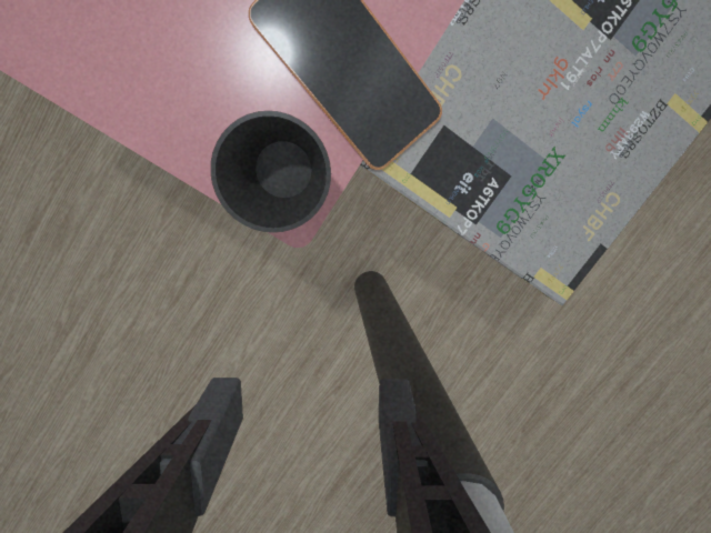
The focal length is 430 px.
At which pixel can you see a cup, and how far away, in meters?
(270, 171), 0.350 meters

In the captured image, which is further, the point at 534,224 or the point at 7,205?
the point at 7,205

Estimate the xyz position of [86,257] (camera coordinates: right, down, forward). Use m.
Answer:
(-0.689, -0.024, 1.111)

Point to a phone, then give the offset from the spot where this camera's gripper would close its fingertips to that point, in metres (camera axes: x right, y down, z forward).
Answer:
[350, 72], offset (0.008, -0.183, 0.222)

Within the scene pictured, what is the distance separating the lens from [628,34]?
351mm

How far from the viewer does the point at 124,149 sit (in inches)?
41.62

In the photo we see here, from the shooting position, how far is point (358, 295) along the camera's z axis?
1.075 m

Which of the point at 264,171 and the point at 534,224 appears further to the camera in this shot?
the point at 534,224

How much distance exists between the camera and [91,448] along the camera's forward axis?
124.0 centimetres

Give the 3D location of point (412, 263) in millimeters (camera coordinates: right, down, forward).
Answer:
(156, -8, 1184)

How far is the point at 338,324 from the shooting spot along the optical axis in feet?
3.967

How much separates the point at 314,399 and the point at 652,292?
102.8 cm

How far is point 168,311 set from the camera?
3.813 feet

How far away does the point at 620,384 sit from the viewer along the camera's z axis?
132.8cm

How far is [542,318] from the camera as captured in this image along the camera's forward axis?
4.114 ft

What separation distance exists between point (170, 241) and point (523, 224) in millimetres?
966

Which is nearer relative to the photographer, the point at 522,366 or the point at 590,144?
the point at 590,144

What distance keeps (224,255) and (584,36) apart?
96.2 cm

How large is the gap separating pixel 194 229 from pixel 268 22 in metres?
0.872
